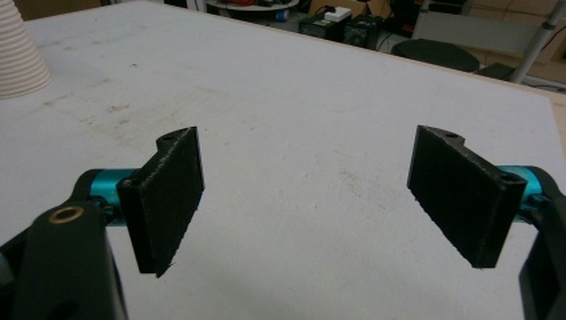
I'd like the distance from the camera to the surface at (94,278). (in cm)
~4.8 cm.
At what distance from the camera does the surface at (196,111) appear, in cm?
~30.6 cm.
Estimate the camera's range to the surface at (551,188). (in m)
~0.075 m.
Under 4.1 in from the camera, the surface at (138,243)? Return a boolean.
True
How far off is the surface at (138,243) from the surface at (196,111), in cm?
~25.1 cm.
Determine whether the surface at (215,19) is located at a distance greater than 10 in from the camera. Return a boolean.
True
